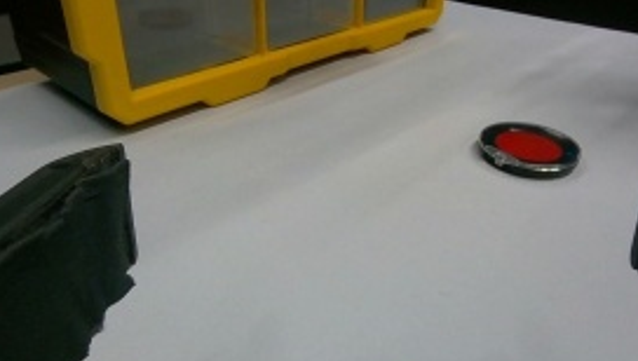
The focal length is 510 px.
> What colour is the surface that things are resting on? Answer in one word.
White
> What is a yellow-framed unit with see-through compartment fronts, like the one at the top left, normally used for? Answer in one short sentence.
It is normally used for storing and sorting small items.
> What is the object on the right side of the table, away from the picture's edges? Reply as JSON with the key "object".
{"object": "round flat disc with a red centre and a dark, shiny rim"}
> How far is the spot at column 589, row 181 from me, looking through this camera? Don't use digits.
Twelve inches
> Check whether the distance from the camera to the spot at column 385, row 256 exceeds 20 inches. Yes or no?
No
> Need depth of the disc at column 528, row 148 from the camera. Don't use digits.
Twelve inches
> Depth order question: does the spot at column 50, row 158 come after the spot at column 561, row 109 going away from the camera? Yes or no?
No
